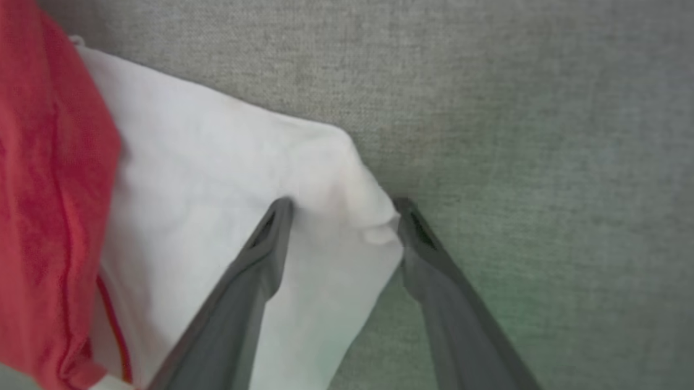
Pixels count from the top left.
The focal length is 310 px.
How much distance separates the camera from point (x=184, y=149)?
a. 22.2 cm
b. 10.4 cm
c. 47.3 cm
b. 10.4 cm
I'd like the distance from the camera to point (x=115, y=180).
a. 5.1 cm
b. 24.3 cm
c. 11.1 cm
c. 11.1 cm
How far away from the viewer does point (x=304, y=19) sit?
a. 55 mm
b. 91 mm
b. 91 mm
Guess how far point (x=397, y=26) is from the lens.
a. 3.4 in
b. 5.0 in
a. 3.4 in
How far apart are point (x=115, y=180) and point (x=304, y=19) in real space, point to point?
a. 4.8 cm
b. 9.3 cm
b. 9.3 cm
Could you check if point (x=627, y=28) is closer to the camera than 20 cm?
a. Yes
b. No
a. Yes
